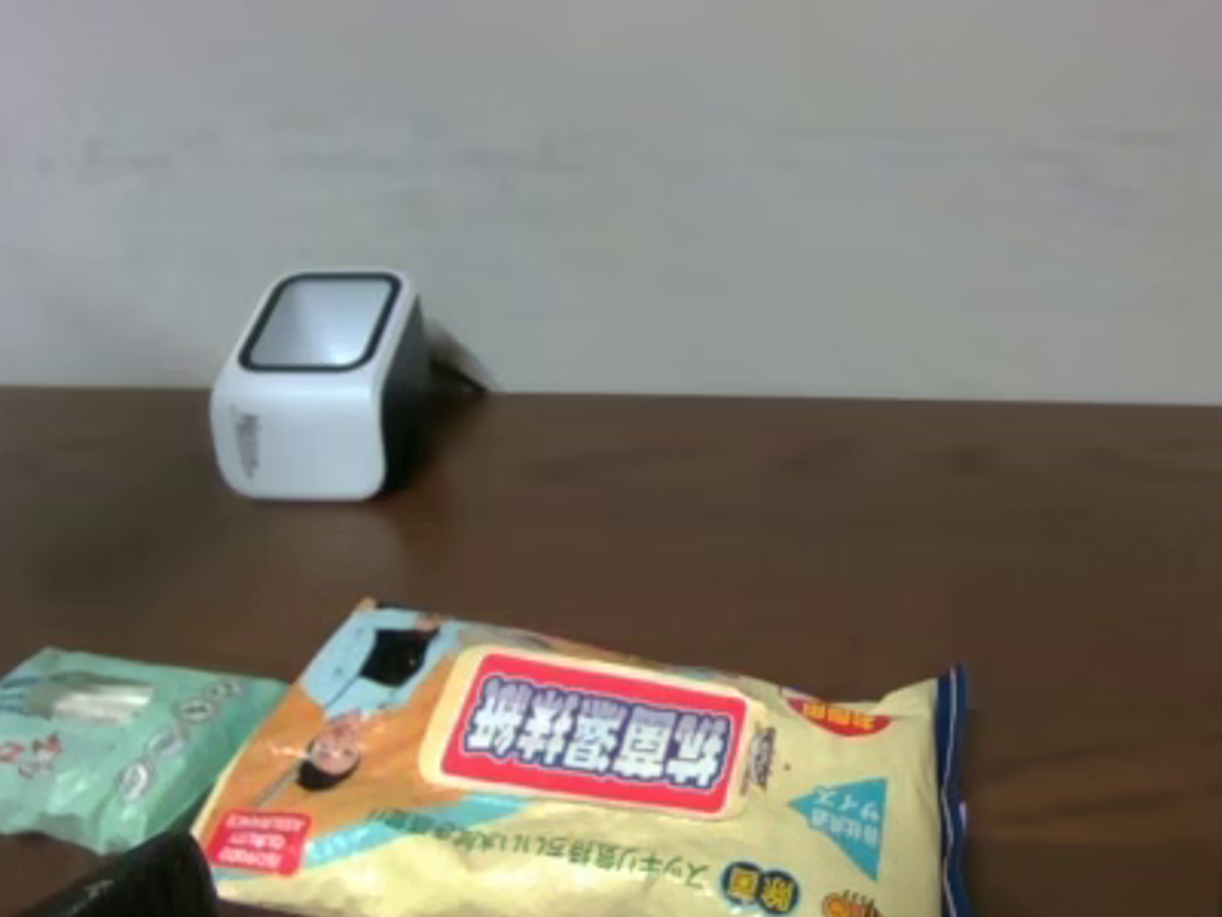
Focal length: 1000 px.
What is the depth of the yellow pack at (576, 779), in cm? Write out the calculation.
Actual span ≈ 19.8 cm
Opposite edges: (283, 705), (961, 878)
Span in the image = √((961 - 283)² + (878 - 705)²) = 700 px
Depth = focal length · actual span / span in the image = 1000 · 19.8 / 700 = 28.3 cm
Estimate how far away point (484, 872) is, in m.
0.250
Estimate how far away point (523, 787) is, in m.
0.270
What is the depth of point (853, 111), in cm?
51.1
